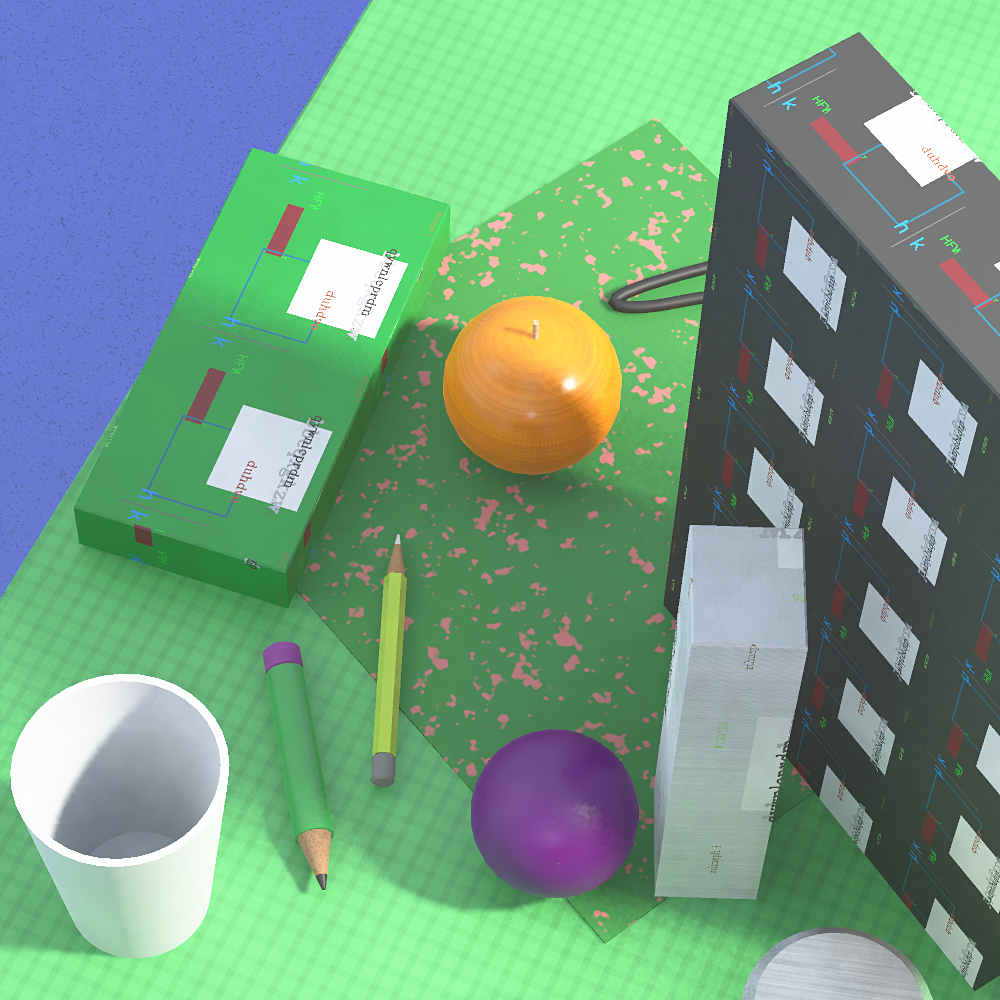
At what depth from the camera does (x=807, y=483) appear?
1.148 metres

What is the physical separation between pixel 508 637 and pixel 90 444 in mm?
1228

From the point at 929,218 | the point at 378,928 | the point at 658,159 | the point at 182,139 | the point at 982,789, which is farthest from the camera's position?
the point at 182,139

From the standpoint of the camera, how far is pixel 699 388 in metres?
1.190

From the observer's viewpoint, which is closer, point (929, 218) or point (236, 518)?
point (929, 218)

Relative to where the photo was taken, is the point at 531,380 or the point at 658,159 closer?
the point at 531,380

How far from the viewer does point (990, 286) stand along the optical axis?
1019 mm

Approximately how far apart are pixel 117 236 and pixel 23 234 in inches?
2.94

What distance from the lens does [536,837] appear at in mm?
1207

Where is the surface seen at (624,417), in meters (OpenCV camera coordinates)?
(0.052, -0.035, 1.375)

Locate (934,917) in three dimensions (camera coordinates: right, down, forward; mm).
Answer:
(164, 158, 1236)

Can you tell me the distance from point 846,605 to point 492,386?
20.7 centimetres

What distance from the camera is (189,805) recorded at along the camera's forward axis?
123.3 cm

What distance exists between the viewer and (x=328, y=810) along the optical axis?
126.1 centimetres

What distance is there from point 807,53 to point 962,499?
1.582 feet

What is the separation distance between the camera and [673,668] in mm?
1183

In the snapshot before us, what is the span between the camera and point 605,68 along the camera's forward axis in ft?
4.855
